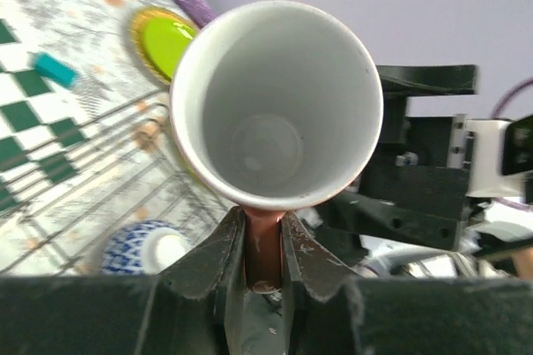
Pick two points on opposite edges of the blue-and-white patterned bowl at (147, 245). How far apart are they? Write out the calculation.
Physical size: about 9.2 cm
Edge pixels: (105, 249), (189, 245)
Apparent size = sqrt((189 - 105)^2 + (249 - 245)^2) = 84 px
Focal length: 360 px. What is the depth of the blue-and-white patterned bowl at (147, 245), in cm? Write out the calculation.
Depth = focal length * physical size / apparent size = 360 * 9.2 / 84 = 39.4 cm
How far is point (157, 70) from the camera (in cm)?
57.5
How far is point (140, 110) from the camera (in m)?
0.551
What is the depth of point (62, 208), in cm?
41.4
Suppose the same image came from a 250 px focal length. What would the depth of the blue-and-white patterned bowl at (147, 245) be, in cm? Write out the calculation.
Depth = focal length * physical size / apparent size = 250 * 9.2 / 84 = 27.4 cm
